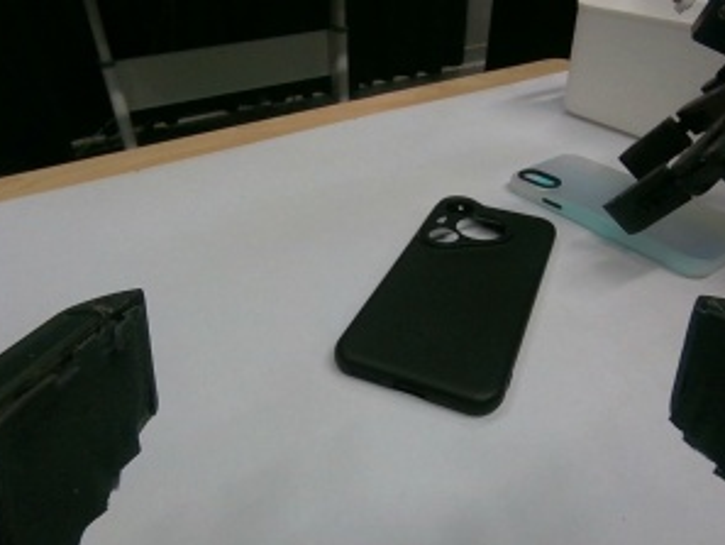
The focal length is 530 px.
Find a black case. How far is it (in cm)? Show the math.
Position in the image: (450, 299)
Endpoints: (385, 276), (526, 323)
Apparent size = √((526 - 385)² + (323 - 276)²) = 149 px
Physical size ≈ 7.5 cm
Distance from the camera = focal length · physical size / apparent size = 530 · 7.5 / 149 = 26.7 cm
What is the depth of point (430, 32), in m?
2.400
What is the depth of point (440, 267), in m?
0.285
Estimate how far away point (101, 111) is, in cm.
154.8
